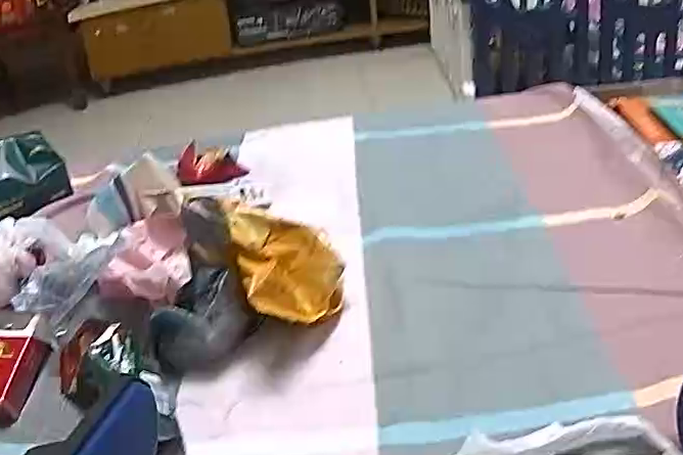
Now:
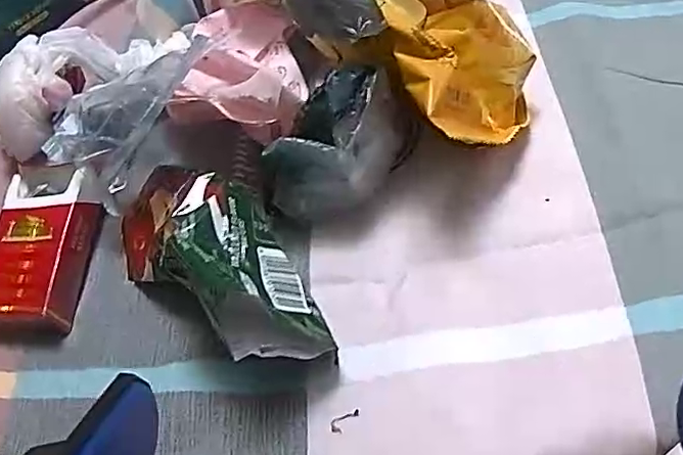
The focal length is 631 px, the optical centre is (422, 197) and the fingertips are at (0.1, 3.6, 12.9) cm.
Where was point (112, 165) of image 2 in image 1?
[58, 315]
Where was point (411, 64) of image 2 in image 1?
[246, 266]
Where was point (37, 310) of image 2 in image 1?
out of view
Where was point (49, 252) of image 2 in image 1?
[8, 365]
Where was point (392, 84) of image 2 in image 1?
[237, 278]
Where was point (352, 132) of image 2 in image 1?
[207, 306]
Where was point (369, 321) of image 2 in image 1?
[209, 429]
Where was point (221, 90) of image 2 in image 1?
[132, 274]
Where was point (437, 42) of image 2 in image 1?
[264, 252]
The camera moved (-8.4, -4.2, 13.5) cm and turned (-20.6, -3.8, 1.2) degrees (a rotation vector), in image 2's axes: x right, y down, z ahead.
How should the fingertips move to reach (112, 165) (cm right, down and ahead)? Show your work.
Match in image 1: (58, 315)
Lens distortion: too large to triangulate
Estimated depth ~ 28.9 cm
Right of the camera ~ -15.5 cm
Down from the camera ~ -1.6 cm
Offset = (right, down, depth) - fingertips = (-15.5, -1.6, 28.9) - (0.1, 3.6, 12.9) = (-15.6, -5.2, 16.0) cm
Would closing now pinch that exact spot? no
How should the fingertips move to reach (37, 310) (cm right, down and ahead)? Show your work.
Match in image 1: out of view, so can't triangulate
Estimated depth ~ 25.9 cm
Right of the camera ~ -18.6 cm
Down from the camera ~ 5.4 cm
Offset = (right, down, depth) - fingertips = (-18.6, 5.4, 25.9) - (0.1, 3.6, 12.9) = (-18.7, 1.8, 13.0) cm
Would closing now pinch that exact spot? no
